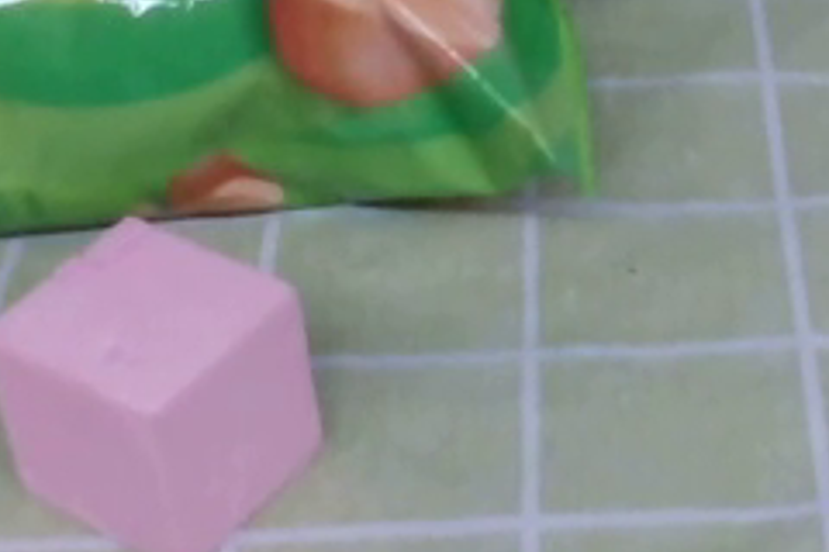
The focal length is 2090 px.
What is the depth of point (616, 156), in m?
0.406
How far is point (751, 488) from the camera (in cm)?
33.9
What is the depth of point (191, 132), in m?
0.365
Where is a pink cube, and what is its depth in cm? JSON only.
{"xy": [153, 388], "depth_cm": 30.8}
